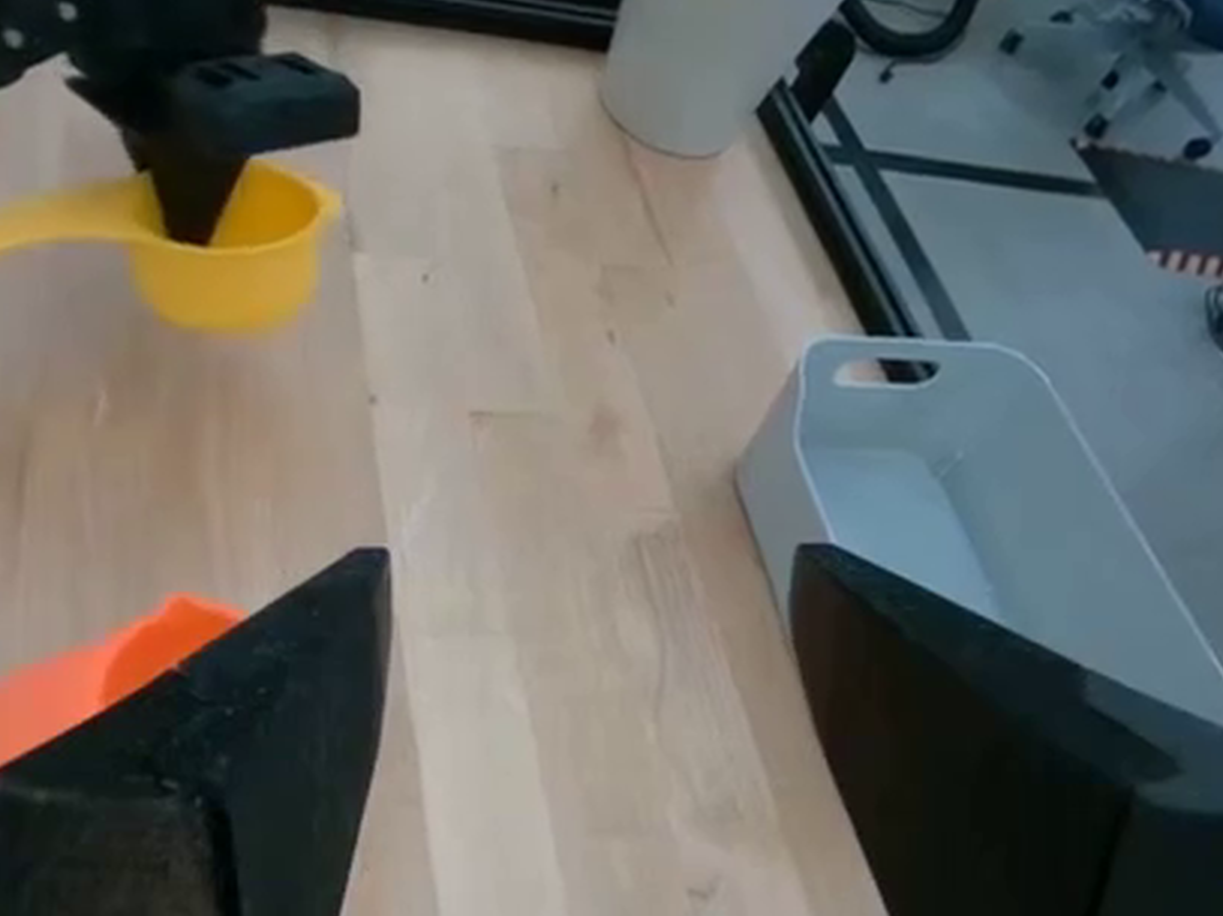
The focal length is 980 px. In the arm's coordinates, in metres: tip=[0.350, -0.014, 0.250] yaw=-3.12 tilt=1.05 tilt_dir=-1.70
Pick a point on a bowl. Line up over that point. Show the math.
Bowl: at (238, 286)
Spot straight below the gripper: below the picture
Offset right in the picture ≈ -0.066 m
Offset up in the picture ≈ 0.223 m
Picture right, in the arm's axes = (cos(yaw), sin(yaw)) = (cos(-3.12), sin(-3.12)) = (-1.000, -0.022)
Picture up, in the arm's axes = (-sin(yaw), cos(yaw)) = (0.022, -1.000)
Move = offset right × picture right + offset up × picture up = -0.066 × (-1.000, -0.022) + 0.223 × (0.022, -1.000) = (0.071, -0.222) m
Target = tip + move = (0.350, -0.014) + (0.071, -0.222) = (0.421, -0.236) m
Length of the move = √(0.071² + (-0.222)²) = 0.233 m
Lined up before the move (within 0.02 m)? 0.233 ≥ 0.02, so no
